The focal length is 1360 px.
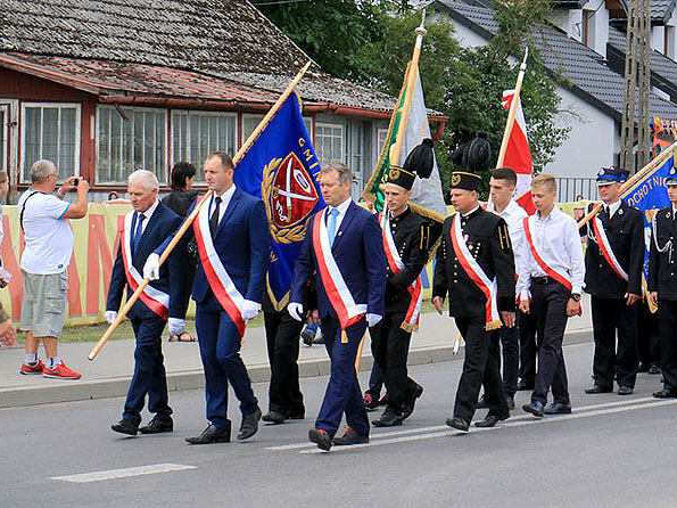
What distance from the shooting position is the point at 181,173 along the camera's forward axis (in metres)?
12.1

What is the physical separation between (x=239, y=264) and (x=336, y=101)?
1424 cm

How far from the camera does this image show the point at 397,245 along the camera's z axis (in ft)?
32.0

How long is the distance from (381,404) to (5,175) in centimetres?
513

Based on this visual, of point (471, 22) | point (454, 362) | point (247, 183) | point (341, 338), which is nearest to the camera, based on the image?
point (341, 338)

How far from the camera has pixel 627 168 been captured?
26.2 m

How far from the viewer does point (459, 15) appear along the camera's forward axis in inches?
1557

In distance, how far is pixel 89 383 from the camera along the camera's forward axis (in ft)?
38.6

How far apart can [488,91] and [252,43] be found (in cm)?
793

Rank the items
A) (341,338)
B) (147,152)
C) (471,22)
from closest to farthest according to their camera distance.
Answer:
1. (341,338)
2. (147,152)
3. (471,22)

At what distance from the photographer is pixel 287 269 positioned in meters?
10.7

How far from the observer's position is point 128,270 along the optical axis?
1004 centimetres

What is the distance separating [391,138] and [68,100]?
9.54 metres

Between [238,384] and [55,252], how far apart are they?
3521 mm

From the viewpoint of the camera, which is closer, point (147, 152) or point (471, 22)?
point (147, 152)

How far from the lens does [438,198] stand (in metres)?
10.3

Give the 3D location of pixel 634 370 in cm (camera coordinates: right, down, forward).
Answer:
(260, 103, 1183)

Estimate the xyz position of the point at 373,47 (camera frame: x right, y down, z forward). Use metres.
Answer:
(0.76, -4.47, 29.41)

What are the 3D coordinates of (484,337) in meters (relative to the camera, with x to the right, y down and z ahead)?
(1.03, 0.59, 9.58)

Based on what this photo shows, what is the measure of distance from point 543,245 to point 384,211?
135 centimetres

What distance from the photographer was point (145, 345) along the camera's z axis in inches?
373

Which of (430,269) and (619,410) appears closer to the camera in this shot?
(619,410)

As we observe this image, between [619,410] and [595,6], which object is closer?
[619,410]
